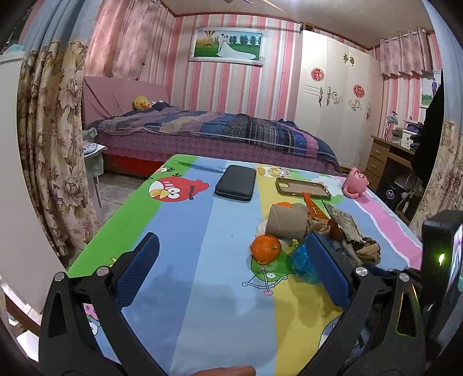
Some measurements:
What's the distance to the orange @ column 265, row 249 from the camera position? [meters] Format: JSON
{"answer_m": 0.216}

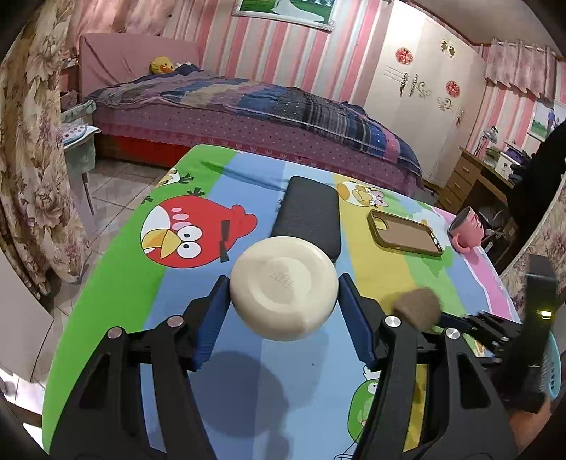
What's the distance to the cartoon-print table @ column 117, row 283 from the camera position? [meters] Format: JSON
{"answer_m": 0.149}

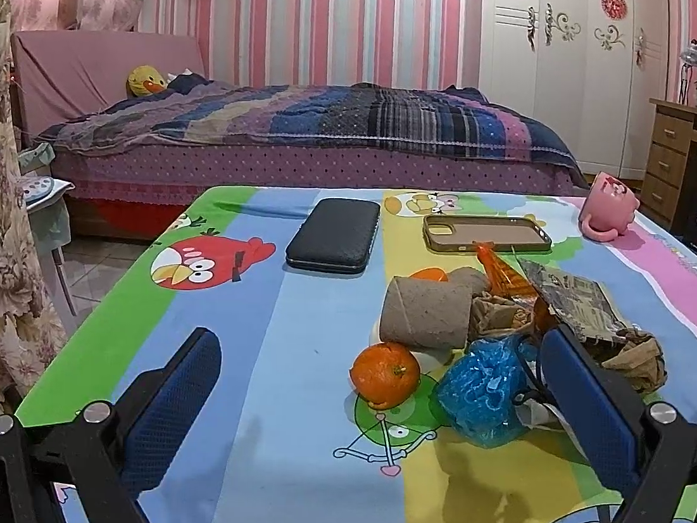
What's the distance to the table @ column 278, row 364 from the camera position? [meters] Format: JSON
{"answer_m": 0.252}

